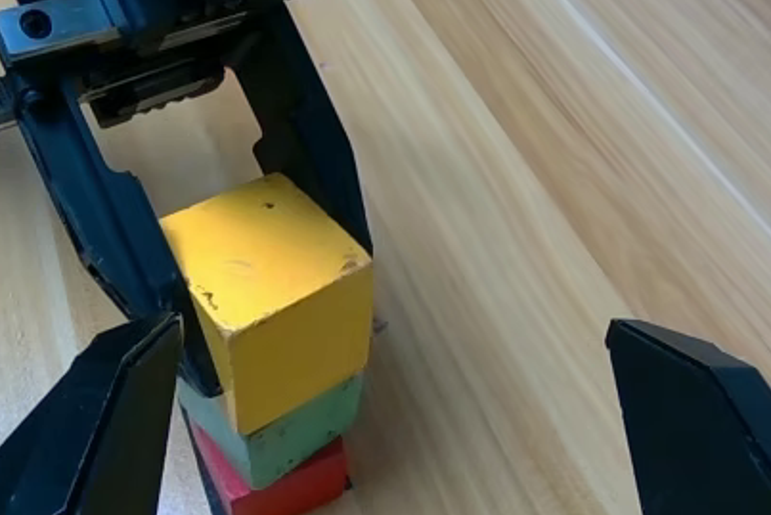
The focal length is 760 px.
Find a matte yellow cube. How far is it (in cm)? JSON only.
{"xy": [276, 276], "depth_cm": 17.7}
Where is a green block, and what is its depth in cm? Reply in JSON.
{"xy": [263, 454], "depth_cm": 21.1}
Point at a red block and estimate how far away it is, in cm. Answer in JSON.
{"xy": [314, 483], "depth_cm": 24.5}
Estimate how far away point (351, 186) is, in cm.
19.7
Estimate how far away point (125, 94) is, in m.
0.197
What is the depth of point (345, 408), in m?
0.226
